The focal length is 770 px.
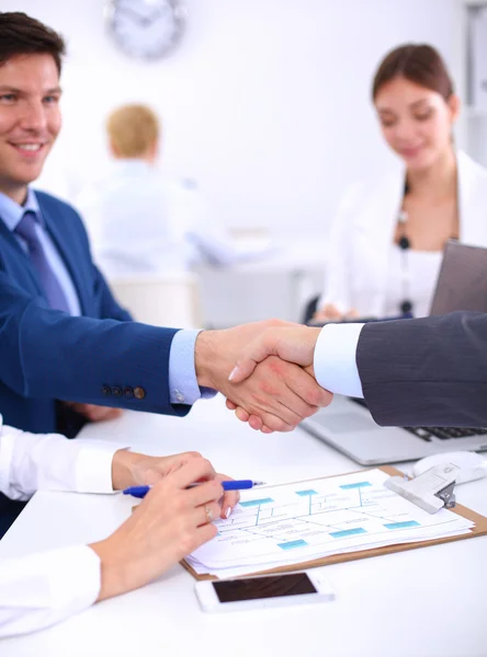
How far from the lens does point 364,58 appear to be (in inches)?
209

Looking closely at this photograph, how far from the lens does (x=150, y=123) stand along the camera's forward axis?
13.6 feet

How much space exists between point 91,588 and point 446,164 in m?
2.17

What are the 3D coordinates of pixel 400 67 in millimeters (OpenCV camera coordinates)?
(520, -865, 2553)

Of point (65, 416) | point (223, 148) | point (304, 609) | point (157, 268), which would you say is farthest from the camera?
point (223, 148)

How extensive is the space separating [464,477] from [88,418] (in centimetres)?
81

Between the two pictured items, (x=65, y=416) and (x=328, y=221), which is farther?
(x=328, y=221)

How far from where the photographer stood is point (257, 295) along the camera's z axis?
5691mm

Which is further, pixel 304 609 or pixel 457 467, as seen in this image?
pixel 457 467

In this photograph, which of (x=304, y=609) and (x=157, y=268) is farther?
(x=157, y=268)

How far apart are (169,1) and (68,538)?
4.79 meters

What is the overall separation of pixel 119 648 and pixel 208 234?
3499 mm

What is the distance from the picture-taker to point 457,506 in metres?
1.06

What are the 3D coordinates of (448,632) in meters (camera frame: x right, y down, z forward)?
(0.21, 0.31, 0.78)

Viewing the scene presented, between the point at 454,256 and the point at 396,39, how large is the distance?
4249mm

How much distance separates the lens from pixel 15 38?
5.73 ft

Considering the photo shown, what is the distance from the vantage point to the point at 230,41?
5258mm

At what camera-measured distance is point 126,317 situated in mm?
2094

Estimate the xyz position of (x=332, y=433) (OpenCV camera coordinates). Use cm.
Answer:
(16, 19, 142)

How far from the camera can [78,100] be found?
5348mm

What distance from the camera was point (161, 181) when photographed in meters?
3.90

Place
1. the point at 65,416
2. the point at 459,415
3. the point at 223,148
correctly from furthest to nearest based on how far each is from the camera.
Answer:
the point at 223,148, the point at 65,416, the point at 459,415

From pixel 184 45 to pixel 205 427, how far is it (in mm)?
4299
